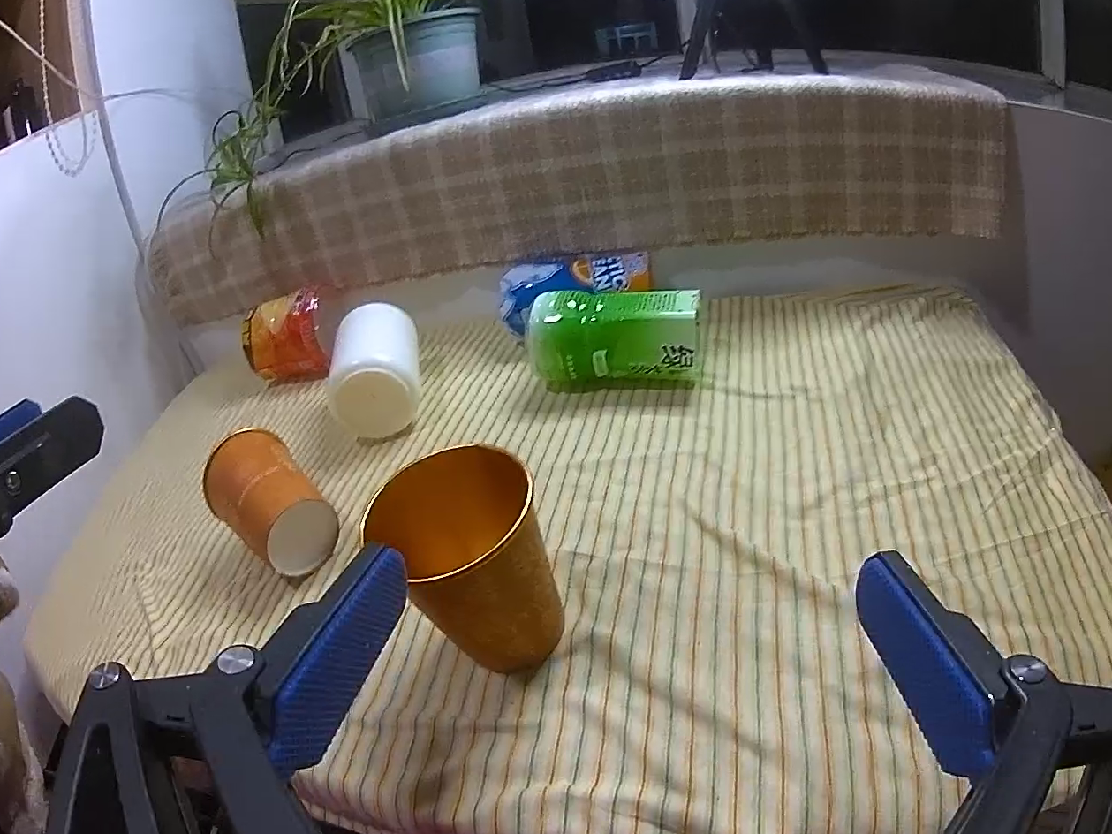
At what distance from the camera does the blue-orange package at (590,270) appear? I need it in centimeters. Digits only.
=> 42.7
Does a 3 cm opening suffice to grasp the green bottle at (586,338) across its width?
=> no
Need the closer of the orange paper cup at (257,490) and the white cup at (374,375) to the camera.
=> orange paper cup
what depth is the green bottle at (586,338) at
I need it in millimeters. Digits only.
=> 367
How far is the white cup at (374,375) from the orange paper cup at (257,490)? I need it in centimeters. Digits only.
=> 12.0
